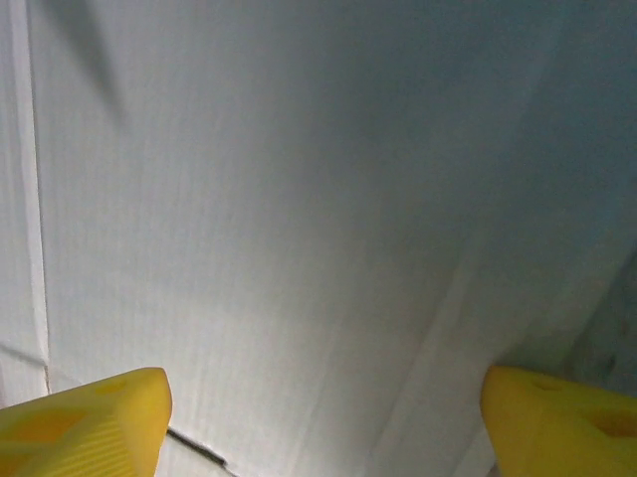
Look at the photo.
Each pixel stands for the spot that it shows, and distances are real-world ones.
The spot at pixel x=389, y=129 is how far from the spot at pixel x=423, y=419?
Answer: Somewhere around 3 in.
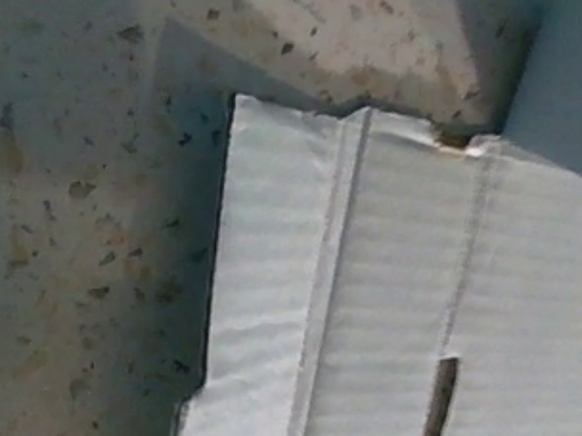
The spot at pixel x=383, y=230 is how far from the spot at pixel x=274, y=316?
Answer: Somewhere around 1 in.
